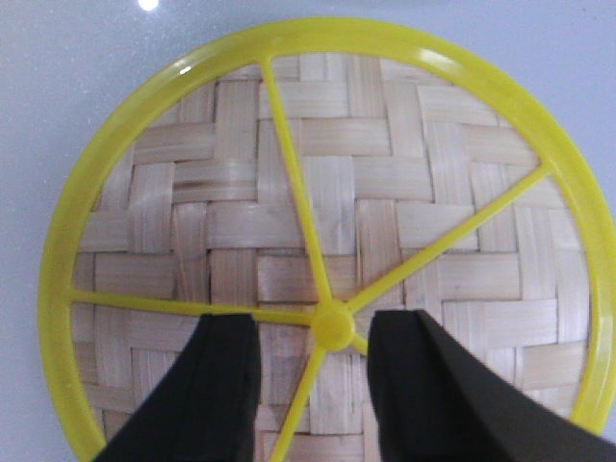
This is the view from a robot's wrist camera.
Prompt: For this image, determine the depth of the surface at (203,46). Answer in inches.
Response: 7.1 in.

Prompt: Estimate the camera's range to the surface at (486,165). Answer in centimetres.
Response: 17.2 cm.

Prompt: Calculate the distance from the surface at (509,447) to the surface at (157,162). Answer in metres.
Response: 0.147 m.

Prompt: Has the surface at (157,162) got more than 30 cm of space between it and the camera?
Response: Nope.

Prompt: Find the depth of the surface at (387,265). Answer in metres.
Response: 0.160 m.

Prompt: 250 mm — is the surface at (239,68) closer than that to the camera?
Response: Yep.

